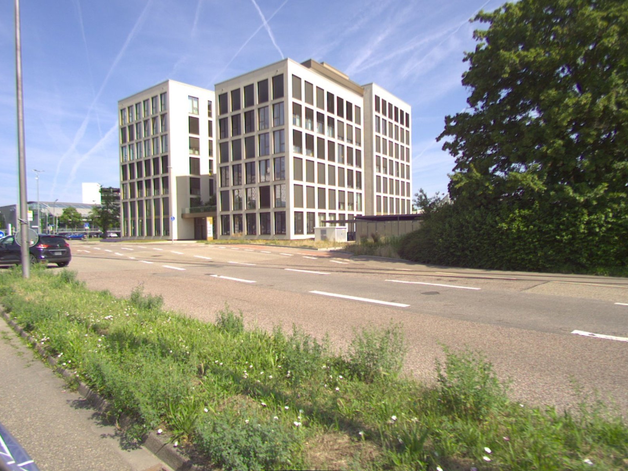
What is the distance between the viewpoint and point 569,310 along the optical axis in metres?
7.49

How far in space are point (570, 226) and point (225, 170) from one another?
49.6 meters

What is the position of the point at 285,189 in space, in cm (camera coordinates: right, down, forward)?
(-369, -577, 5084)

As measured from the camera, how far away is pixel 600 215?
14.4 meters

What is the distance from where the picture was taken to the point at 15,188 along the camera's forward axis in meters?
11.6

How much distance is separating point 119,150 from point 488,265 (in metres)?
76.0

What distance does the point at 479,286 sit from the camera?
36.6ft

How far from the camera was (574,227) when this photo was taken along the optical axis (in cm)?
1478

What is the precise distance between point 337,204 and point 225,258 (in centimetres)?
3681

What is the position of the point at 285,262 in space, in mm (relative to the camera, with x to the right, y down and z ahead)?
(-1542, 1403, 20907)

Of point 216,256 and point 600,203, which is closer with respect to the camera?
point 600,203

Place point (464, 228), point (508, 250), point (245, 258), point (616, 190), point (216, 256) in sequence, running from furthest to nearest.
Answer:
point (216, 256) → point (245, 258) → point (464, 228) → point (508, 250) → point (616, 190)

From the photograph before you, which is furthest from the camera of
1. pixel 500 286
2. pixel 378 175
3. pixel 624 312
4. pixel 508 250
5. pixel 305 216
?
pixel 378 175

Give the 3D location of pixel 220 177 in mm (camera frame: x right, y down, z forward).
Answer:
(-14101, -8508, 58675)

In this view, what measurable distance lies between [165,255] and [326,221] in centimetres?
2497

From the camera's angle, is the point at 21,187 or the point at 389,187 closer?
the point at 21,187

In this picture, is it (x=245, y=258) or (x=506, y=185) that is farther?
(x=245, y=258)

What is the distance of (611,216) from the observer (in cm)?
1412

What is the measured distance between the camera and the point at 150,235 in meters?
69.4

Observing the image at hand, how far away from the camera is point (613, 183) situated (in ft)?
47.9

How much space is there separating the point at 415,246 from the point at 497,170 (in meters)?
5.43

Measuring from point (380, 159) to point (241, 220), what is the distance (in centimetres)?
2993

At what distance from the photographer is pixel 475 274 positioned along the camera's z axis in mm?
14761
